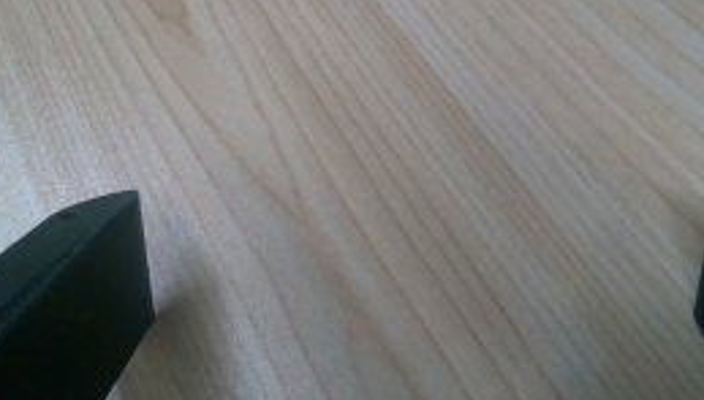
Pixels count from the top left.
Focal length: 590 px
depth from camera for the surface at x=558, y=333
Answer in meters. The camera is 0.125 m from the surface at x=558, y=333.
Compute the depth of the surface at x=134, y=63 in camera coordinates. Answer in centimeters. Roughly 15.5 cm from the viewpoint.
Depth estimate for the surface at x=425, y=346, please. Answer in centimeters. About 12.4 cm.
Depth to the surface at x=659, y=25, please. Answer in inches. Looks like 6.3 in.
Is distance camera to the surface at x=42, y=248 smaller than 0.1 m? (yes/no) yes
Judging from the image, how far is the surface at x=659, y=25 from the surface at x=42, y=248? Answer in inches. Close to 6.4 in.
